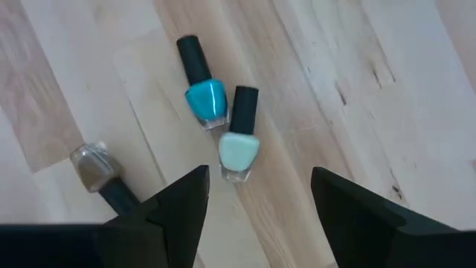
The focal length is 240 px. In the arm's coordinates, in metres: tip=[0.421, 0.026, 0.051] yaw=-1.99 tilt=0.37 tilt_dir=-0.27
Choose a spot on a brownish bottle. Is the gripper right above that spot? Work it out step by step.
Brownish bottle: at (93, 167)
Spot straight below the gripper: (257, 161)
Offset right in the picture ~ -0.111 m
Offset up in the picture ~ -0.004 m
Picture right, in the arm's axes = (cos(yaw), sin(yaw)) = (cos(-1.99), sin(-1.99)) = (-0.407, -0.913)
Picture up, in the arm's axes = (-sin(yaw), cos(yaw)) = (0.913, -0.407)
Move = offset right * picture right + offset up * picture up = -0.111 * (-0.407, -0.913) + (-0.004) * (0.913, -0.407) = (0.042, 0.103) m
Goal = tip + move = (0.421, 0.026) + (0.042, 0.103) = (0.463, 0.129) m
Length of the move = sqrt(0.042**2 + 0.103**2) = 0.111 m
Lined up (within 0.02 m)? 0.111 >= 0.02, so no
